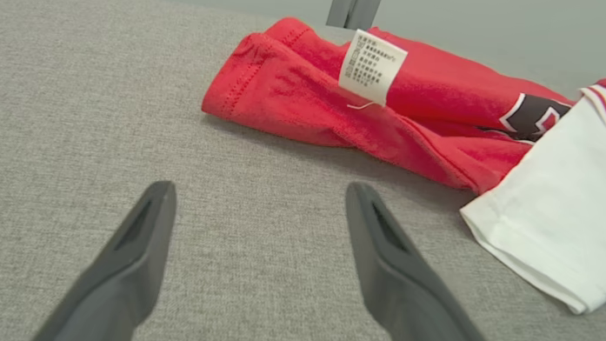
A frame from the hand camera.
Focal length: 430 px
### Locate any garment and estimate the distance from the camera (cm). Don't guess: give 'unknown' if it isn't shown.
x=429, y=110, 25.6 cm

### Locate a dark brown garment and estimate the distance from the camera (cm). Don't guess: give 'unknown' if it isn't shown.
unknown

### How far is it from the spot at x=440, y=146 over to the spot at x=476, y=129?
6.0 cm.

